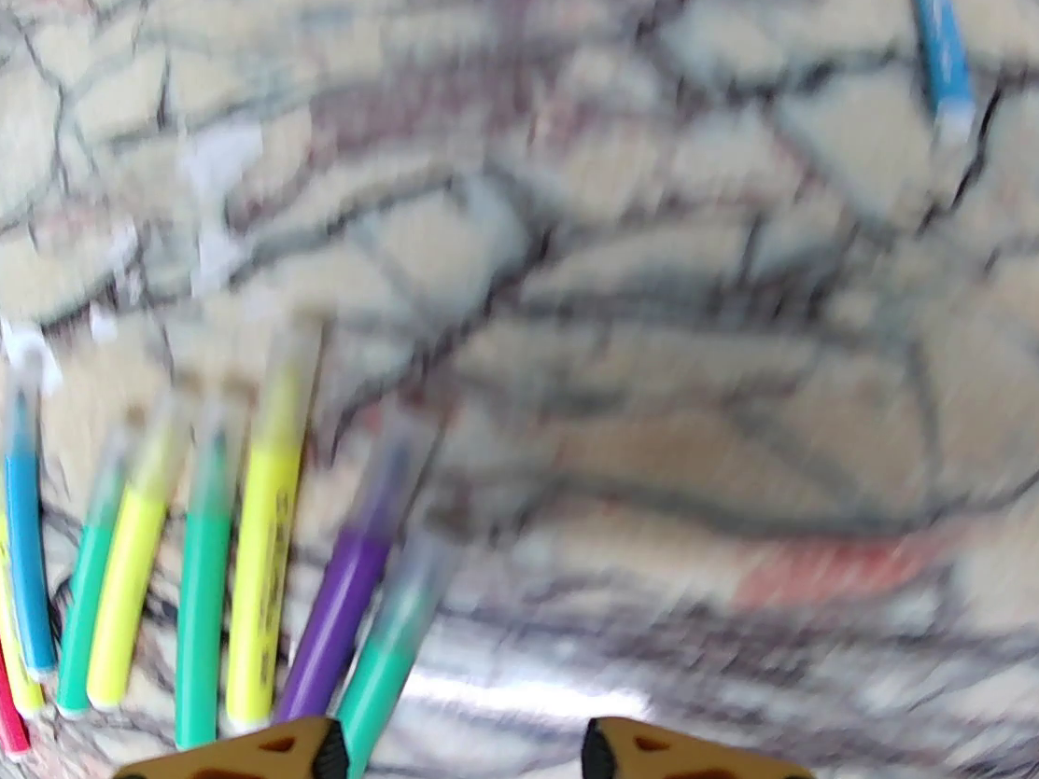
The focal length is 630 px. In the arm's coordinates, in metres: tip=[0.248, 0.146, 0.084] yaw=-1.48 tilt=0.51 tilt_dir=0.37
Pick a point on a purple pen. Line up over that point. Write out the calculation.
Purple pen: pixel (350, 597)
Where the gripper would land: (522, 564)
Offset right in the picture ≈ -0.048 m
Offset up in the picture ≈ -0.009 m
Picture right, in the arm's axes = (cos(yaw), sin(yaw)) = (cos(-1.48), sin(-1.48)) = (0.091, -0.996)
Picture up, in the arm's axes = (-sin(yaw), cos(yaw)) = (0.996, 0.091)
Move = offset right · picture right + offset up · picture up = -0.048 · (0.091, -0.996) + (-0.009) · (0.996, 0.091) = (-0.013, 0.047) m
Goal = tip + move = (0.248, 0.146) + (-0.013, 0.047) = (0.235, 0.193) m
Distance to move = √((-0.013)² + 0.047²) = 0.049 m
Already lined up (within 0.02 m)? 0.049 ≥ 0.02, so no
